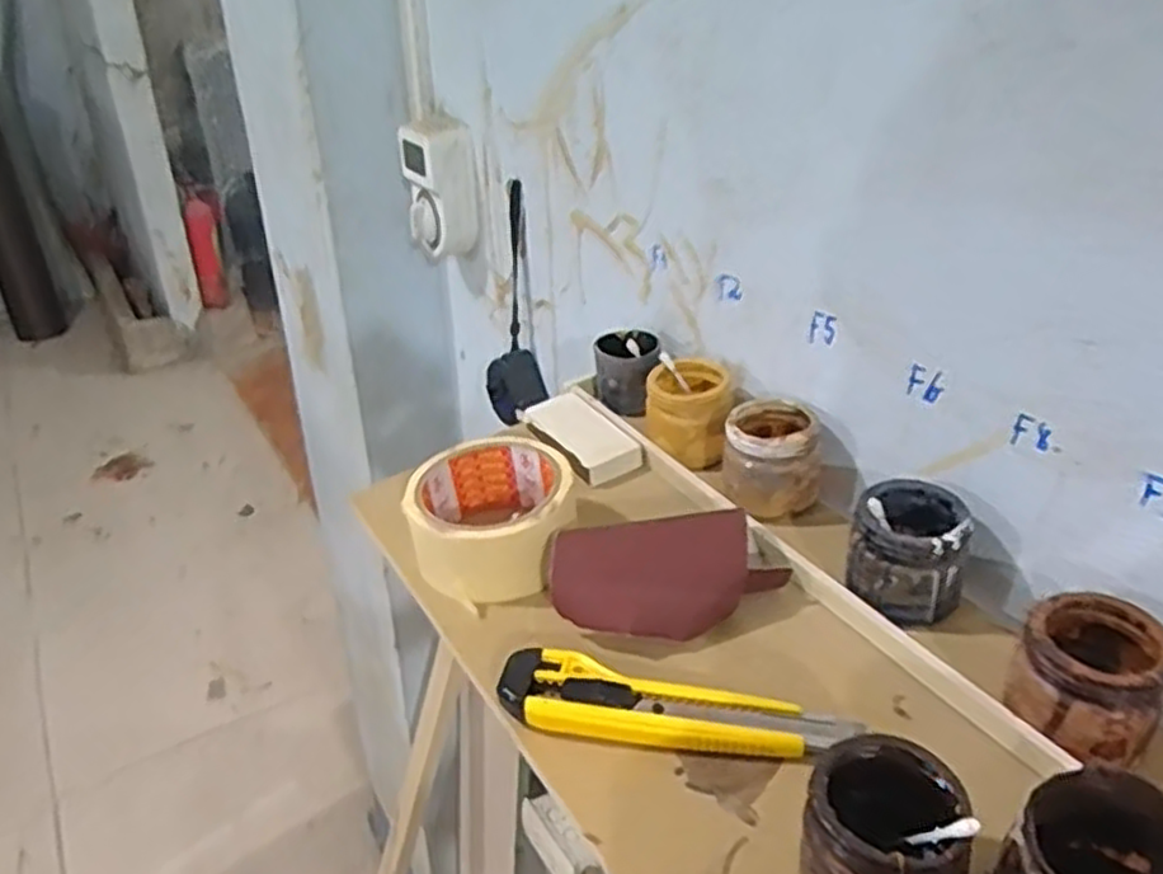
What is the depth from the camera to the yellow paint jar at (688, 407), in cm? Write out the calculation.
Edges: (690, 357), (690, 470)
Actual span across the view ~ 7.4 cm
Span in pixels = 470 - 357 = 113 px
Focal length ~ 870 px
Depth = focal length * actual span / span in pixels = 870 * 7.4 / 113 = 57.0 cm
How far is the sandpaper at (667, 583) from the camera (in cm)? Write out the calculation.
Edges: (550, 600), (789, 569)
Actual span across the view ~ 12.6 cm
Span in pixels = sqrt((789 - 550)**2 + (600 - 569)**2) = 241 px
Depth = focal length * actual span / span in pixels = 870 * 12.6 / 241 = 45.5 cm
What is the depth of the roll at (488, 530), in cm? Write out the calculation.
Edges: (402, 510), (576, 510)
Actual span across the view ~ 10.0 cm
Span in pixels = 576 - 402 = 174 px
Depth = focal length * actual span / span in pixels = 870 * 10.0 / 174 = 50.0 cm
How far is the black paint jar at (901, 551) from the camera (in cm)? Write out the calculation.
Edges: (908, 478), (908, 626)
Actual span across the view ~ 7.5 cm
Span in pixels = 626 - 478 = 148 px
Depth = focal length * actual span / span in pixels = 870 * 7.5 / 148 = 44.1 cm
